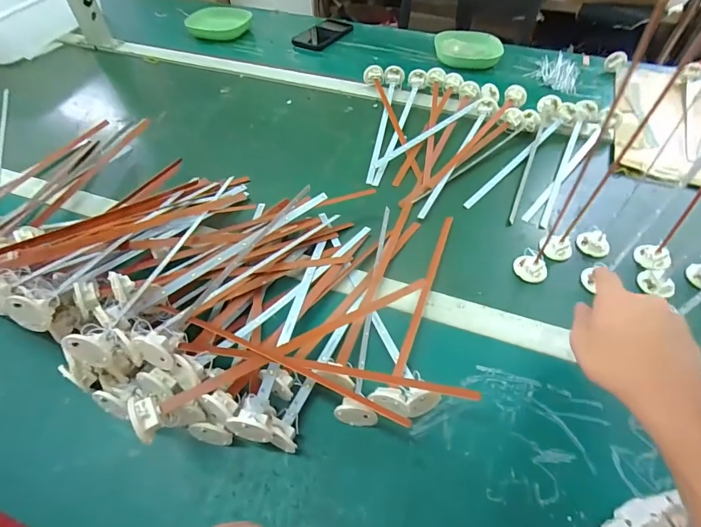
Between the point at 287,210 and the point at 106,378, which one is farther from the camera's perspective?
the point at 287,210

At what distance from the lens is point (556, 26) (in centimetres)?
163.2

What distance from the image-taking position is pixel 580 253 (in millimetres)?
501

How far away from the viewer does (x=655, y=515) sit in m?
0.290

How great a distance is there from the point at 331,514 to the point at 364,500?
0.029 m

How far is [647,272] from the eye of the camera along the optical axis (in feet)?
1.524

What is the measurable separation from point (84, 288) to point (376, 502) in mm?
337

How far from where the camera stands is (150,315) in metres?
0.392

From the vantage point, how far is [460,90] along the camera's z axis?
2.308 ft

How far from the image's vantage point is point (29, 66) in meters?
0.875

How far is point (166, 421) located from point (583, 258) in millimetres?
513

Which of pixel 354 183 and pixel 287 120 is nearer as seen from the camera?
pixel 354 183

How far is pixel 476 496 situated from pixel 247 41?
3.332ft

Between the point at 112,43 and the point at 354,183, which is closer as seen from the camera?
the point at 354,183

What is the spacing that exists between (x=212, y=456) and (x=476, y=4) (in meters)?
2.012

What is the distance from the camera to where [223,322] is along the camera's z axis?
16.06 inches

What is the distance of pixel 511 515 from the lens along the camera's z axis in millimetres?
317

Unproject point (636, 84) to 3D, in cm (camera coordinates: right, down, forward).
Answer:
(59.5, -37.2, 77.5)

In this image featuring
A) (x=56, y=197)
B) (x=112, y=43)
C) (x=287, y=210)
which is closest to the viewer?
(x=287, y=210)

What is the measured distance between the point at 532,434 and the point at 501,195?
0.336 m

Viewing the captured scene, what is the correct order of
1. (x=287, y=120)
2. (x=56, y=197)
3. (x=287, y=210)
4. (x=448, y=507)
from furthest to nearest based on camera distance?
1. (x=287, y=120)
2. (x=56, y=197)
3. (x=287, y=210)
4. (x=448, y=507)

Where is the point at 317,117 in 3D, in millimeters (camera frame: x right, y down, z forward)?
(-64, -278, 718)

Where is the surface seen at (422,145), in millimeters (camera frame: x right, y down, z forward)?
(120, -197, 629)
